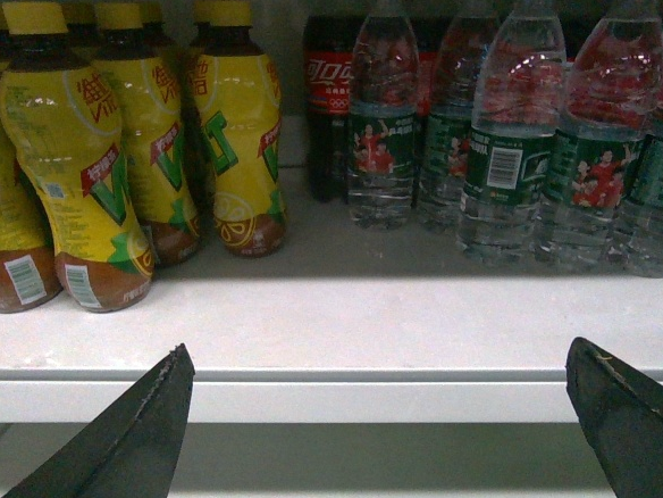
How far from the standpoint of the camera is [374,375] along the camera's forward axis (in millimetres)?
295

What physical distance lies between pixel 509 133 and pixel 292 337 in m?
0.221

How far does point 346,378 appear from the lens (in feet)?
0.970

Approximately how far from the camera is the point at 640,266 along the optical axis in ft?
1.249

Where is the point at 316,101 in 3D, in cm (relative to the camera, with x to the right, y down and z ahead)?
(-1.6, -14.9, 47.1)

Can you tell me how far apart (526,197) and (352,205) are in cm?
16.9

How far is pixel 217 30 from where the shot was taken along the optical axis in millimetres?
340

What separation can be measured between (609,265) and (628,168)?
0.096 meters

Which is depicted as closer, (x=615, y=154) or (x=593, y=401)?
(x=593, y=401)

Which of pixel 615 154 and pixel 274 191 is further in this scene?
pixel 274 191

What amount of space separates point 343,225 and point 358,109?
0.393 feet

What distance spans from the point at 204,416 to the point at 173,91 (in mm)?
235

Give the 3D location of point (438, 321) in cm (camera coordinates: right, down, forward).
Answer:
(7.9, 5.4, 33.7)

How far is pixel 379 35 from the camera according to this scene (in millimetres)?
389

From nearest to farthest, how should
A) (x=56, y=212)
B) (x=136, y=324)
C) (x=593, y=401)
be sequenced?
(x=593, y=401)
(x=56, y=212)
(x=136, y=324)

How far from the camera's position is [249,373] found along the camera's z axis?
295 millimetres

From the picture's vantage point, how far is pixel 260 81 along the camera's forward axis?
13.54 inches

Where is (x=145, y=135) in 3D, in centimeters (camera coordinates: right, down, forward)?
(-13.7, -8.3, 34.1)

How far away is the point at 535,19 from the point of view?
12.91 inches

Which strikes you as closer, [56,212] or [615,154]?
[56,212]

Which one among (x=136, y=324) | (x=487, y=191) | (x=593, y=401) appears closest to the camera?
(x=593, y=401)

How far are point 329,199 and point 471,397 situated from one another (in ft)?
0.970

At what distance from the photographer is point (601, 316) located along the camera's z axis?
34.0cm
